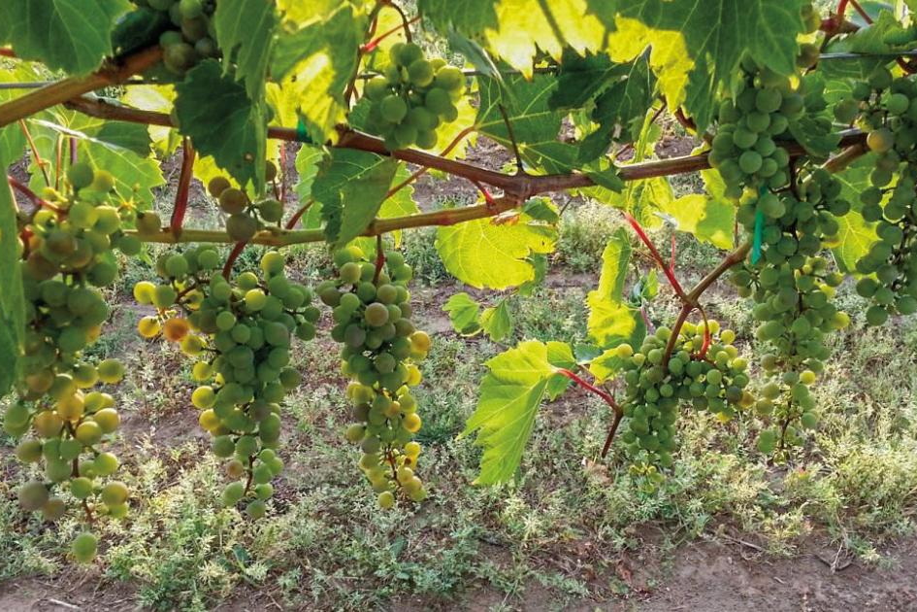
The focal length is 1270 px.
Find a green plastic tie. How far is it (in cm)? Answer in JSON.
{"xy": [758, 229], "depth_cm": 66.6}
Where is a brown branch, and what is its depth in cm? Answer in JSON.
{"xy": [321, 238], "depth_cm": 66.4}
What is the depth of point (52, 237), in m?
0.521
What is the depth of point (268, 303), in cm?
62.0
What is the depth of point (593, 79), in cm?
67.4
